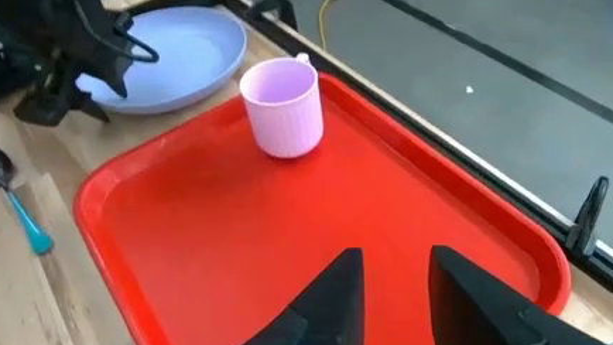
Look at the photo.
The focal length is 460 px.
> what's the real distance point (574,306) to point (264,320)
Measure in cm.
28.0 centimetres
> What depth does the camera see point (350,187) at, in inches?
20.2 inches
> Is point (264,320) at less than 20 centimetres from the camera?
no
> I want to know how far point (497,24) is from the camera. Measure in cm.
233.2 centimetres
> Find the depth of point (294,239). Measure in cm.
47.6 centimetres
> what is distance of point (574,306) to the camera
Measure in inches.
15.0 inches
